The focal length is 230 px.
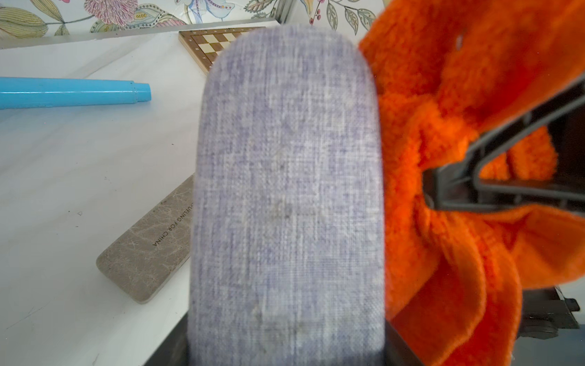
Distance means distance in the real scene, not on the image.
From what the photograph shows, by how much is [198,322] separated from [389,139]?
0.08 meters

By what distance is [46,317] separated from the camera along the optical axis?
0.21m

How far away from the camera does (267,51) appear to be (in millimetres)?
69

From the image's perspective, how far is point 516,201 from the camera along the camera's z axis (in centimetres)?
7.8

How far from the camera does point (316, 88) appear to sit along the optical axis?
6.9 centimetres

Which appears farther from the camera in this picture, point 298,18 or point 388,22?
point 298,18

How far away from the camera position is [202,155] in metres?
0.07

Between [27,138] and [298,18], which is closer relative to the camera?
[27,138]

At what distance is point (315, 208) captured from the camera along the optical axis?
67mm

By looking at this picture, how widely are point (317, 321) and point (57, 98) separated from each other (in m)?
0.41

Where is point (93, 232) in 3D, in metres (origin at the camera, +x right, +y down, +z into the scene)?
(-0.231, 0.054, 0.262)

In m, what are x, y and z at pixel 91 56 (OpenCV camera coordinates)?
(-0.333, -0.195, 0.372)

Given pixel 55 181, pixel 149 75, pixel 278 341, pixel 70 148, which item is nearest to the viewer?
pixel 278 341

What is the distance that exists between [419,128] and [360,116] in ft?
0.06

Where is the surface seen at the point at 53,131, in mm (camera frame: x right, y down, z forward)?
(-315, -64, 294)

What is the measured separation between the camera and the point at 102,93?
0.32 metres

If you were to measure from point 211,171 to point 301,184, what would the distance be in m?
0.03

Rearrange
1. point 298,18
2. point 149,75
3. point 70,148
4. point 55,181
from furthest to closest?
point 298,18 → point 149,75 → point 70,148 → point 55,181

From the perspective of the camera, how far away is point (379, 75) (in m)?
0.08

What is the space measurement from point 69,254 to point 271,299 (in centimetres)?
29.9

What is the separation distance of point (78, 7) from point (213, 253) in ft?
1.84

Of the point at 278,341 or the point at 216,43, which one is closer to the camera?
the point at 278,341

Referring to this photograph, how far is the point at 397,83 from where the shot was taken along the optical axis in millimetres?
74
